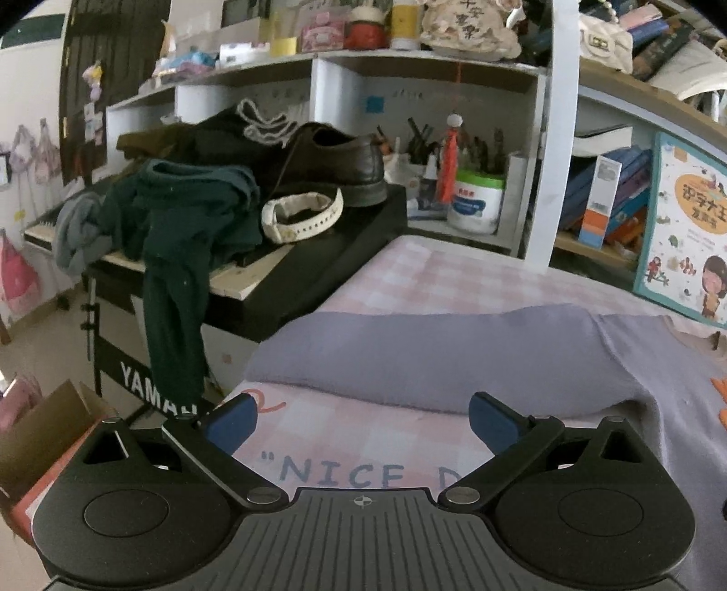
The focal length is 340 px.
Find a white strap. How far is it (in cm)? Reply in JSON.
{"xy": [281, 208], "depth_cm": 38.7}
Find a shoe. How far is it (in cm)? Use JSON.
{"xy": [321, 158], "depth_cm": 40.3}
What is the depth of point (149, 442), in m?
0.075
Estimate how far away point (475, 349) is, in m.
0.265
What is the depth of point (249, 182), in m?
0.391
